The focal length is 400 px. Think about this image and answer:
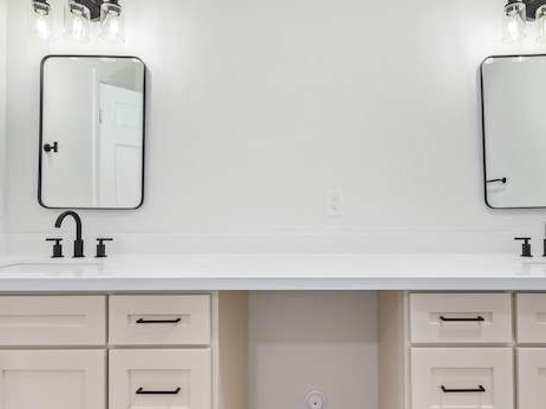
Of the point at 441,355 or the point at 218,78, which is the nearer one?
the point at 441,355

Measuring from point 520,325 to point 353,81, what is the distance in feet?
4.04

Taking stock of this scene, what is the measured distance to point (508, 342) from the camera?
1142mm

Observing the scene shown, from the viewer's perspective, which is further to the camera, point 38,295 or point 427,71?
point 427,71

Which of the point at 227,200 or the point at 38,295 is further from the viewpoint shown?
the point at 227,200

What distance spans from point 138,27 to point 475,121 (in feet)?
5.37

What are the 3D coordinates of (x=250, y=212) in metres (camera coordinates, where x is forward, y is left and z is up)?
(1.89, 0.10, -0.04)

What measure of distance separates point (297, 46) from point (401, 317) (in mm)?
1301

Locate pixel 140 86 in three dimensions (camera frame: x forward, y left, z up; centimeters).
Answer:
(193, 60, 54)

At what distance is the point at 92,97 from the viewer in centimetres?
194

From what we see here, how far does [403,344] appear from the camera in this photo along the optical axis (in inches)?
47.7

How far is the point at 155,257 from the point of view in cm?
184

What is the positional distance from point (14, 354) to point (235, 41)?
1.48 m

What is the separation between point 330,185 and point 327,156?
14 cm

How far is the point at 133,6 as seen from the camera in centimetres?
196

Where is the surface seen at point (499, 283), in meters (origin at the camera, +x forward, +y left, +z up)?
(1.13, -0.67, -0.23)

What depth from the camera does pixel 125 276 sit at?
125 cm

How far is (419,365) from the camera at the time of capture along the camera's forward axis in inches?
46.2

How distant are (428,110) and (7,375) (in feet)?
6.09

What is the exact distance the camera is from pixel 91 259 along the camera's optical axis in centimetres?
181

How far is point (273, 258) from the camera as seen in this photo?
5.60 ft
